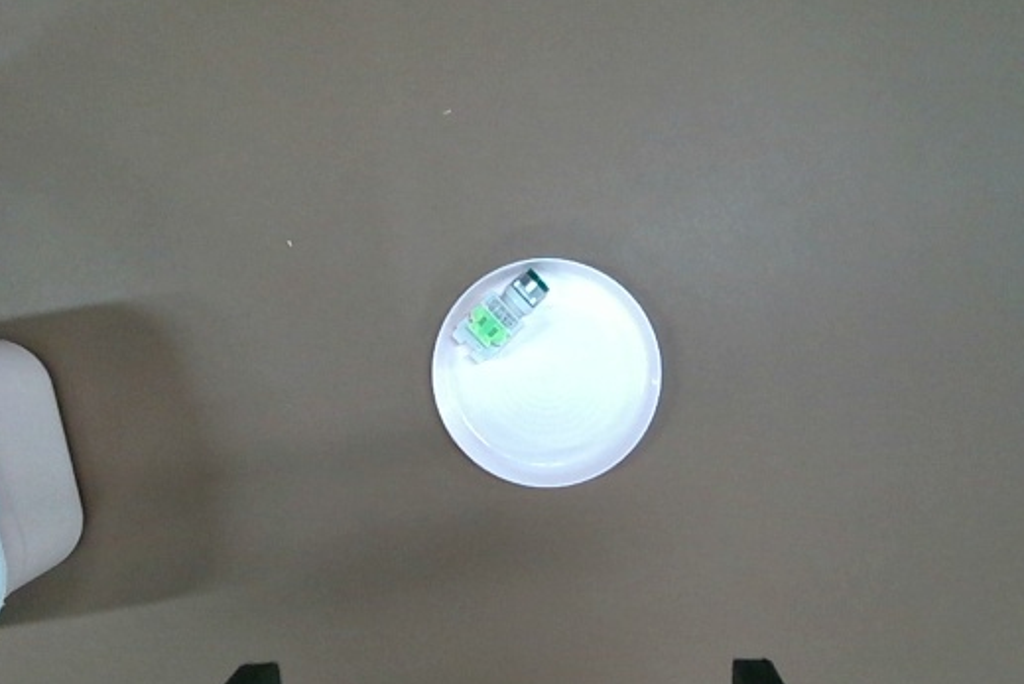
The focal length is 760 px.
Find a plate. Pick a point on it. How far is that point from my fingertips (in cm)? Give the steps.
Where the fingertips would meet: at (508, 673), depth ≈ 16.4 cm
Plate: at (550, 412), depth ≈ 63.1 cm
Forward = object depth - fingertip depth = 63.1 - 16.4 = 46.7 cm
Right of the fingertips ≈ 0.4 cm
Down from the fingertips ≈ -4.5 cm
Straight-line distance = sqrt(forward^2 + right^2 + down^2) = sqrt(46.7^2 + 0.4^2 + (-4.5)^2) = 46.9 cm
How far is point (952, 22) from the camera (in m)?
0.598
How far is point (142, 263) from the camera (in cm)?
62.9
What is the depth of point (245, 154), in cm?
61.9
